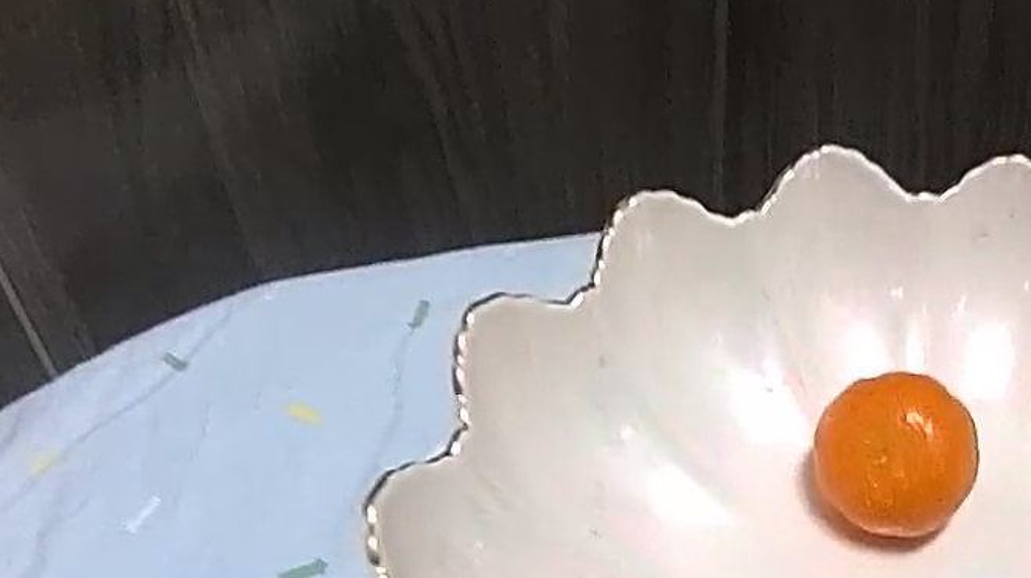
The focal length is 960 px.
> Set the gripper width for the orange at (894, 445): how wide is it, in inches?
~1.8in
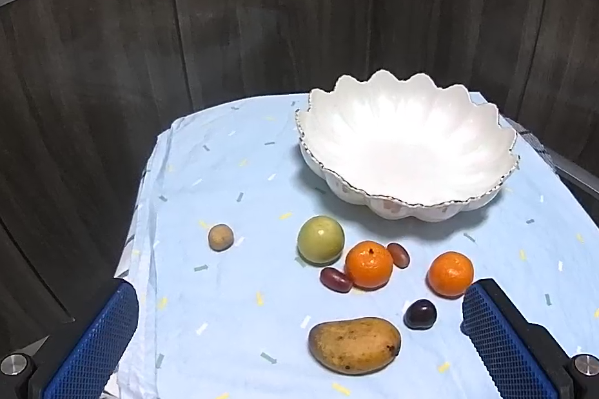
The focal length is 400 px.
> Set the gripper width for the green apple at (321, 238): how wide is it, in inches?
~1.8in
